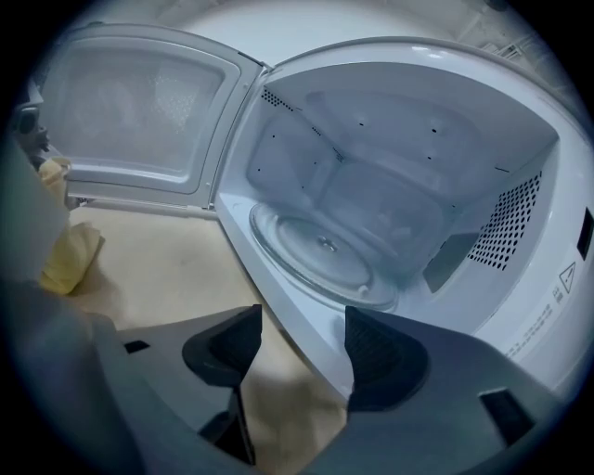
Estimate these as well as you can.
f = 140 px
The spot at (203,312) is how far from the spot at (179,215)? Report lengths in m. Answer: About 0.171m.
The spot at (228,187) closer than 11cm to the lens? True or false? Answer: False
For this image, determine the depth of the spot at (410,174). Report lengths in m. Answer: It's about 0.215m away.
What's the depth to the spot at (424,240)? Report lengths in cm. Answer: Maybe 22.6cm.
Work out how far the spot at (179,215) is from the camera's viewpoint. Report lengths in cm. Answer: The camera is 18.6cm from the spot at (179,215).
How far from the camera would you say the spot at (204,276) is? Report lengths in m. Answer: It's about 0.133m away.
